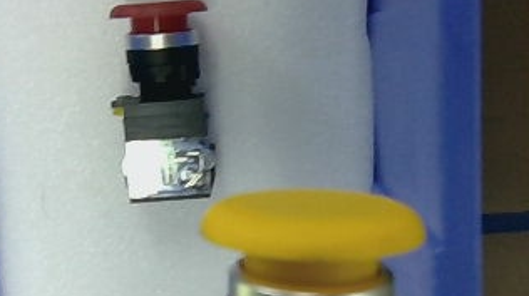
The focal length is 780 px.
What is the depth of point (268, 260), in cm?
14.0
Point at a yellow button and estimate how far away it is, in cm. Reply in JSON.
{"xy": [302, 238], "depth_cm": 13.6}
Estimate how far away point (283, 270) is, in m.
0.14
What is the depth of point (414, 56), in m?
0.26
